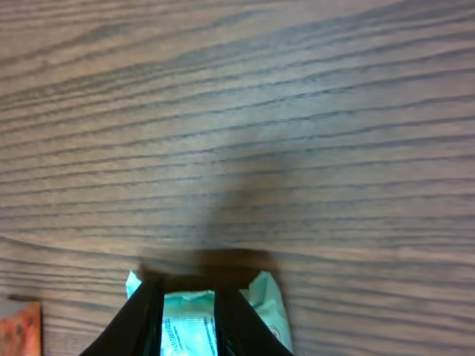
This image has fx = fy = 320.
What's the horizontal offset of the small orange crinkled foil packet at pixel (1, 332) from the tool tip in this view, in inches? Left 3.8 in
Range to the small orange crinkled foil packet at pixel (1, 332), in inches? About 6.3 in
Hey, is the green packet at pixel (188, 335) within 5 in of your fingertips right now? (Y/N) Y
What is the up/down distance the TCP must travel in the tool frame to align with the small orange crinkled foil packet at pixel (1, 332), in inches? Down 2.7 in
